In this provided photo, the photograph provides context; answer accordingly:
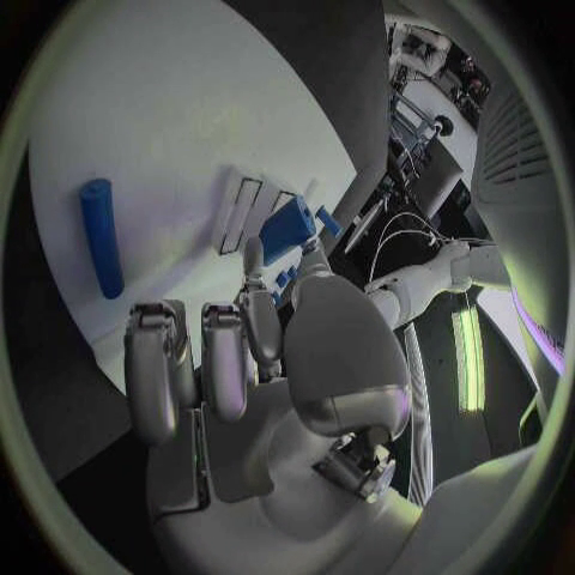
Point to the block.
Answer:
(289, 230)

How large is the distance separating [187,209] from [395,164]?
0.765 m

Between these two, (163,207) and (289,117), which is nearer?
(163,207)

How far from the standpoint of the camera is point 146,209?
0.064 meters

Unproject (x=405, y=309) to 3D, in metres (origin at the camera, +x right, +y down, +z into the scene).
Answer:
(0.288, 0.045, 0.317)

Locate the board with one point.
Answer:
(157,108)

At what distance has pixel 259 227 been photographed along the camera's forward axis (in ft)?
0.443

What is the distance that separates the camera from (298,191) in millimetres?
170

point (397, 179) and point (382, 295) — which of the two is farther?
point (397, 179)

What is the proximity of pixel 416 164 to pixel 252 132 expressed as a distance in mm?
1594

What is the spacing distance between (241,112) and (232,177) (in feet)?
0.117

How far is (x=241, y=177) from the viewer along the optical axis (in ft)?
0.302

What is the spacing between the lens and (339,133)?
5.89 inches

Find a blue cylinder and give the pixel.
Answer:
(100, 235)

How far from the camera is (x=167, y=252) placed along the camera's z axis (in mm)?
92

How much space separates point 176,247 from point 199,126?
6.6 cm

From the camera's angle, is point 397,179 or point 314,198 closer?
point 314,198

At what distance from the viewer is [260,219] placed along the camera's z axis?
0.130 m

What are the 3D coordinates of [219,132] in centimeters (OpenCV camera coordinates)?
(-3.6, -6.9, 7.0)

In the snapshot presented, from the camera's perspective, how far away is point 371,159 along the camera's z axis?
0.296 metres
